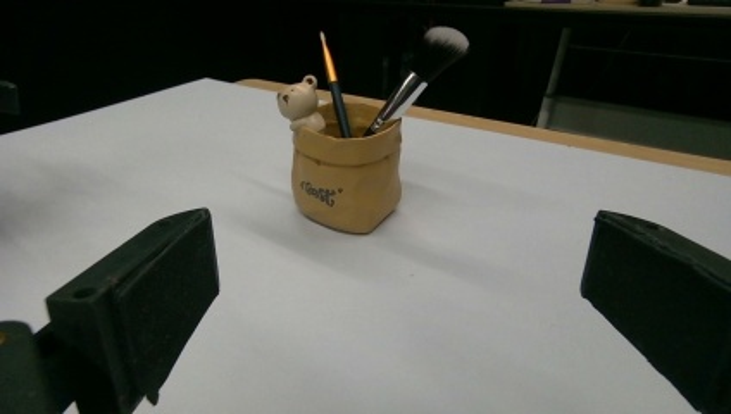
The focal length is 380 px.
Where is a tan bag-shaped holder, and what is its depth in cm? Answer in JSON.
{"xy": [345, 180], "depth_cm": 25.1}
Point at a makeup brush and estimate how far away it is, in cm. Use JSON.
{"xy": [445, 43], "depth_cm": 22.9}
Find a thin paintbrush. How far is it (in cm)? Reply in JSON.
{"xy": [338, 104], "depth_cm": 28.5}
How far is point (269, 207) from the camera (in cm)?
31.3
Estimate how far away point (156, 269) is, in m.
0.066
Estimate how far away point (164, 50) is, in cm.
116.4
